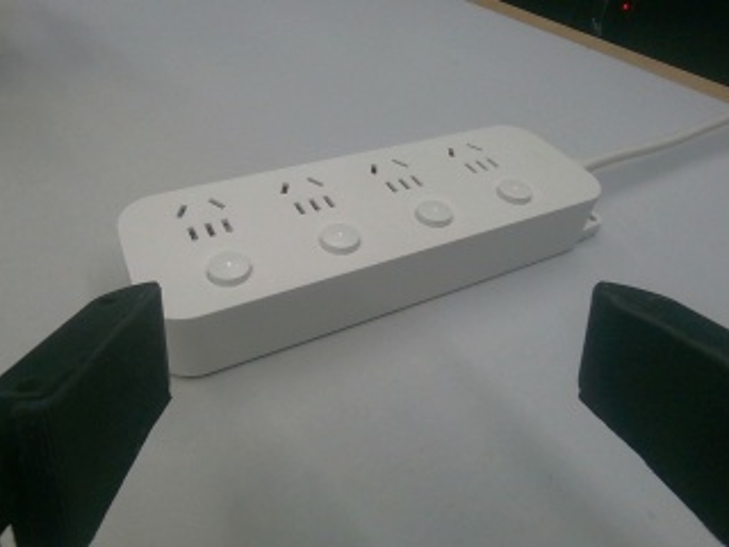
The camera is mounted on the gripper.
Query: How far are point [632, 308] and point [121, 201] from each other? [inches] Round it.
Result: about 9 in
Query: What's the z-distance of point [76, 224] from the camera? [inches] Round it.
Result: about 8 in
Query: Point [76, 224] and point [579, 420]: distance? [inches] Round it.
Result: about 9 in
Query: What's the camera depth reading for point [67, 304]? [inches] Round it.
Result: about 7 in
